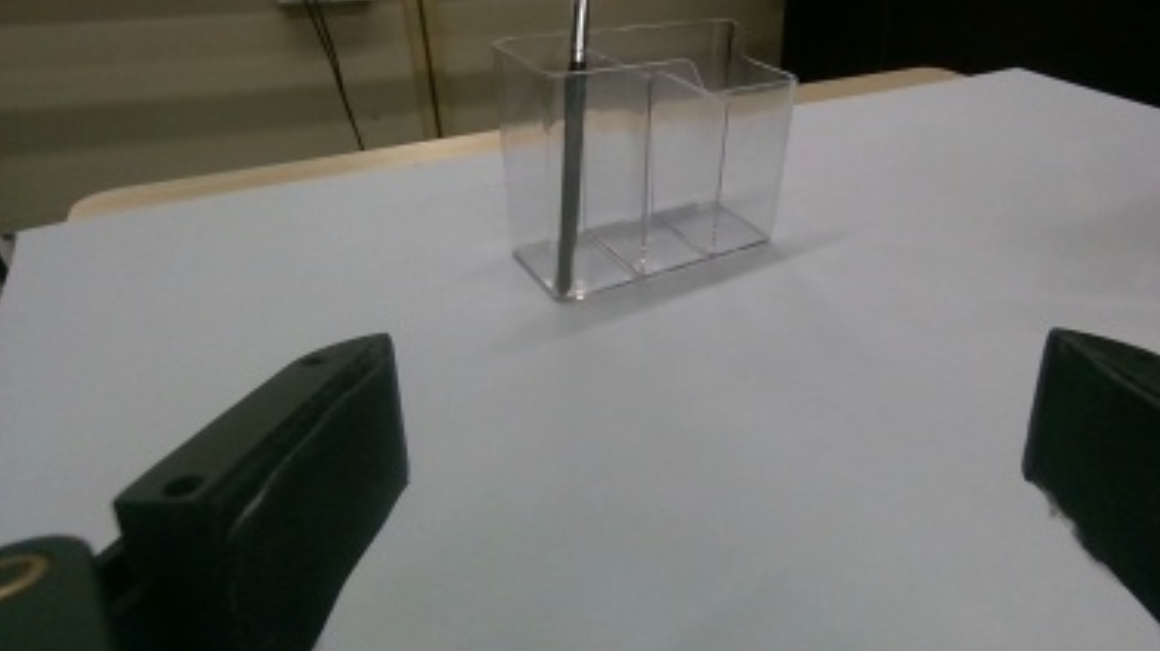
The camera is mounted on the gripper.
Ignore everything else; how wide is the organiser at (677,106)?
[A] 205 mm
[B] 131 mm
=> [B]
How far is the organiser at (677,106) from where the picture was taken?
[A] 532 mm
[B] 143 mm
[C] 1028 mm
[D] 276 mm
=> [D]
